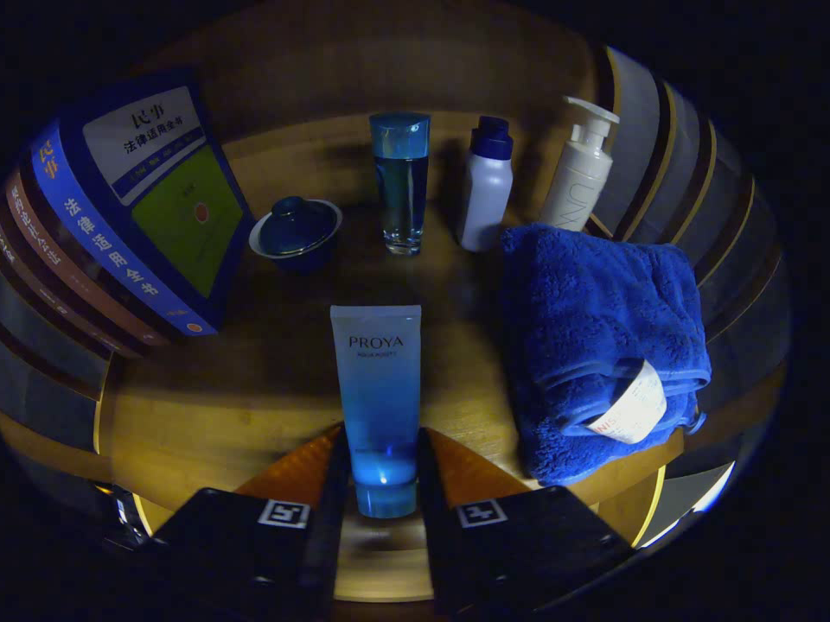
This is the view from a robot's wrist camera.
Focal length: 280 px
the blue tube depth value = 4 inches
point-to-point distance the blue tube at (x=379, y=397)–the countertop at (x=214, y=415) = 6 inches
